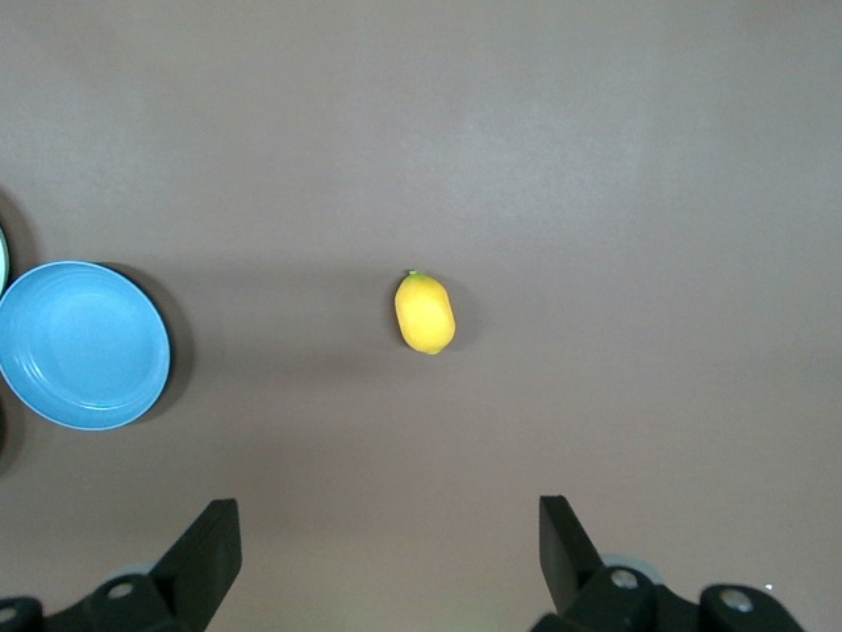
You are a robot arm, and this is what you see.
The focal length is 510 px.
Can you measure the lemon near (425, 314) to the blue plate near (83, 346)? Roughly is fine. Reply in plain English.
Close to 40 centimetres.
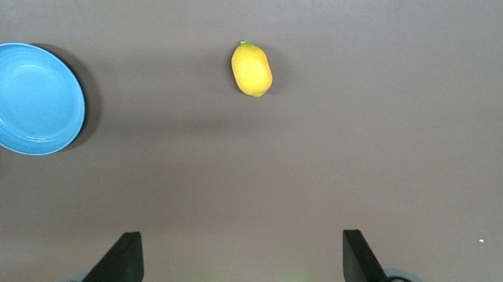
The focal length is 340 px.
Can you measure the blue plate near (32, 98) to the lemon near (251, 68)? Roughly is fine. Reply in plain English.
Close to 39 centimetres.
